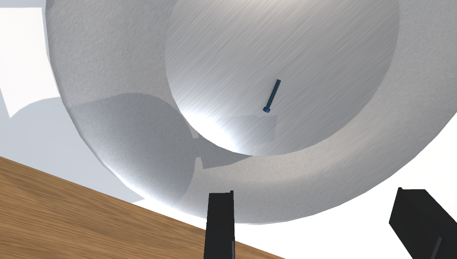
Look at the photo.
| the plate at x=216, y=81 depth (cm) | 19.5 |
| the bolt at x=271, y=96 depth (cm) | 20.4 |
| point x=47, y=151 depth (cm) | 20.5 |
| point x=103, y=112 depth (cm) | 17.8 |
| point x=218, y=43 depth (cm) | 18.2 |
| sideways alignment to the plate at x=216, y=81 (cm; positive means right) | -4.4 |
